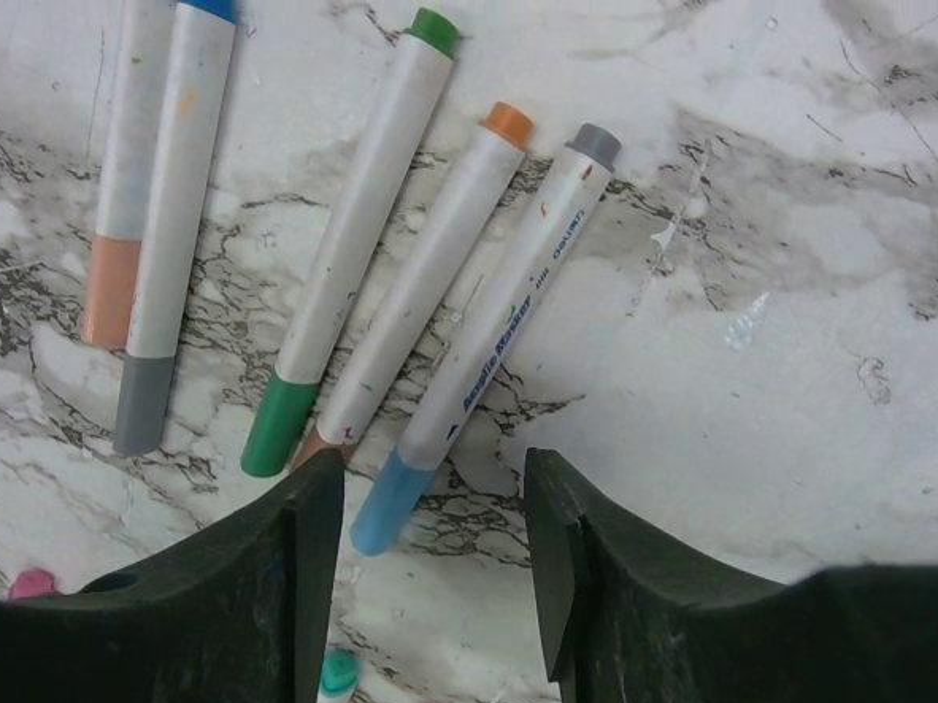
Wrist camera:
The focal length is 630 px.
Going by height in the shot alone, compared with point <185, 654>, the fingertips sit higher.
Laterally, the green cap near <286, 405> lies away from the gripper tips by 0.04 metres to the left.
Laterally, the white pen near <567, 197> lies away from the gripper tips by 0.03 metres to the right.
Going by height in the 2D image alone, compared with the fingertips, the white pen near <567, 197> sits higher.
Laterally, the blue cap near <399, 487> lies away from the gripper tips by 0.01 metres to the left.
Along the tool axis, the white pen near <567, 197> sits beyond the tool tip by 0.04 metres.
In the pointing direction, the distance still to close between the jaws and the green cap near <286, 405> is 0.02 metres.
